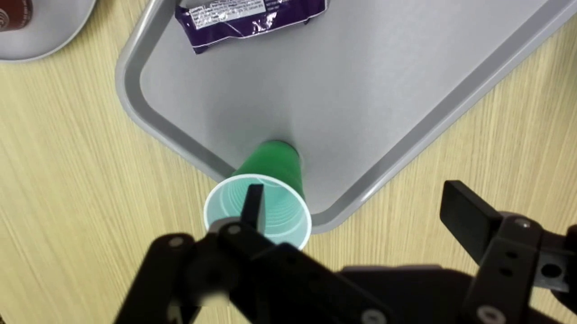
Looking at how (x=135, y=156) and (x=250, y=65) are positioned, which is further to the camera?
(x=135, y=156)

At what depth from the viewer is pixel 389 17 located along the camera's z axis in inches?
12.36

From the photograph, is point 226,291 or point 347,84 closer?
point 226,291

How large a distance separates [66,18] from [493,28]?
1.376 ft

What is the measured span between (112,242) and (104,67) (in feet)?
0.788

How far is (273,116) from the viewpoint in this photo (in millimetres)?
364

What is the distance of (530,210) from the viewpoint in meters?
0.381

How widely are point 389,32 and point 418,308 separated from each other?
0.962 ft

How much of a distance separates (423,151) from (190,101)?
264mm

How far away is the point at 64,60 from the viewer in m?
0.361

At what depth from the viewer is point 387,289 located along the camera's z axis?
0.090m

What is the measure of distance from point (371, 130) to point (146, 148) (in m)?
0.264

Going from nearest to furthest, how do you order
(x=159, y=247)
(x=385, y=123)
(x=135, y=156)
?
(x=159, y=247) → (x=385, y=123) → (x=135, y=156)

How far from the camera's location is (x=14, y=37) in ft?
1.142

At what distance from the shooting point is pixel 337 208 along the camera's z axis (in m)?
0.397

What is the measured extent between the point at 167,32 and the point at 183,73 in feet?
0.140

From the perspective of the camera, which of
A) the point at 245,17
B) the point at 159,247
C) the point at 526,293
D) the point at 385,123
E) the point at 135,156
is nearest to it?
the point at 526,293

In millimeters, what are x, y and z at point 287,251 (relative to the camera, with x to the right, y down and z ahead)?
(-1, 26, 97)

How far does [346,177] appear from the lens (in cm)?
38.7

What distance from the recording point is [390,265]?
0.434 m

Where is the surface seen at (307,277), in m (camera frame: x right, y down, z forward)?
(0.004, 0.030, 0.086)

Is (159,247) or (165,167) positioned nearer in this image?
(159,247)

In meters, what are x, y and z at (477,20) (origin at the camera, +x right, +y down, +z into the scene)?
(0.173, -0.132, 0.307)
